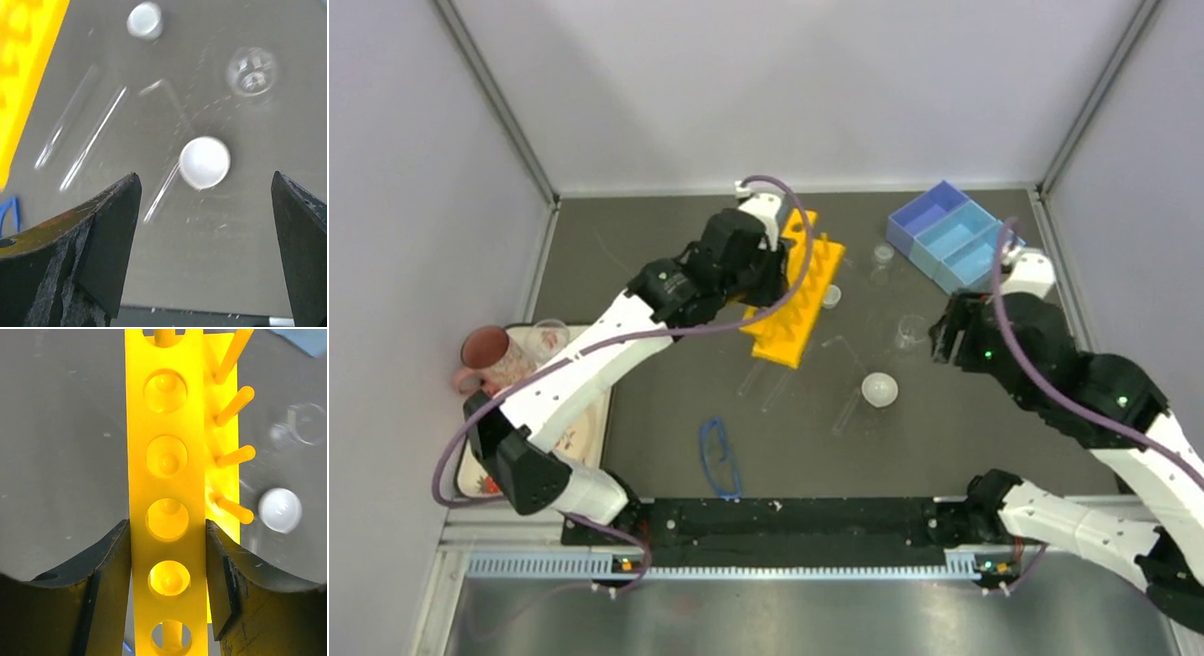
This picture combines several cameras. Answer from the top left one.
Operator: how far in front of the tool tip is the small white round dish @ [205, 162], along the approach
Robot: Roughly 17.2cm
